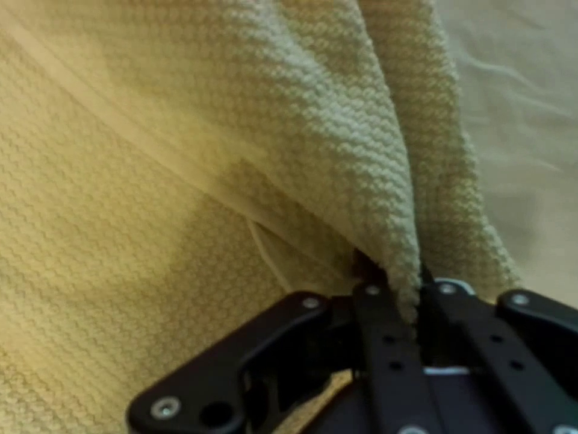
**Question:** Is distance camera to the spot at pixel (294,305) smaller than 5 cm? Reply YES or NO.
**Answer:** NO

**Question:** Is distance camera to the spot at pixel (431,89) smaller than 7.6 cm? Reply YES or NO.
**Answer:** NO

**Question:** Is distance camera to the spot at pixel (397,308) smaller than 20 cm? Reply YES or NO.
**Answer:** YES

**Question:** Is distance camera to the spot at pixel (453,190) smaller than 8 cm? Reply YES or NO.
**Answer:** NO

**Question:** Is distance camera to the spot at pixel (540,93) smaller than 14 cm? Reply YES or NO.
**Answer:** NO

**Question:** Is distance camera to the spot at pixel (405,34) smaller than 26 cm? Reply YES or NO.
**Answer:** YES

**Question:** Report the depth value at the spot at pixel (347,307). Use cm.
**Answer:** 12.8

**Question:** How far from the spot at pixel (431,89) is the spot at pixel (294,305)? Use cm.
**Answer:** 8.8

